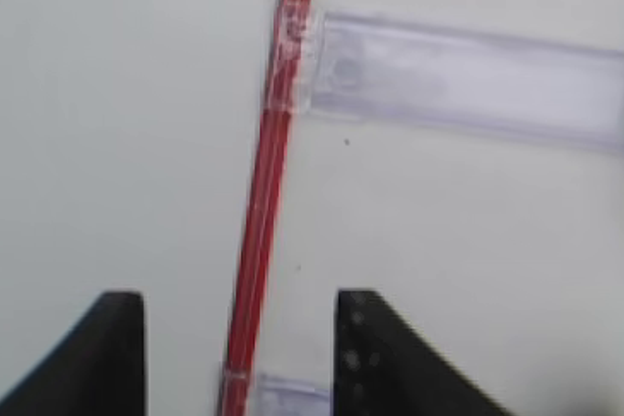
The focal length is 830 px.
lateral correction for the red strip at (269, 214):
right
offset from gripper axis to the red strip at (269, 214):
right by 0.013m; down by 0.061m
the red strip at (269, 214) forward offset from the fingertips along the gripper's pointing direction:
0.174m
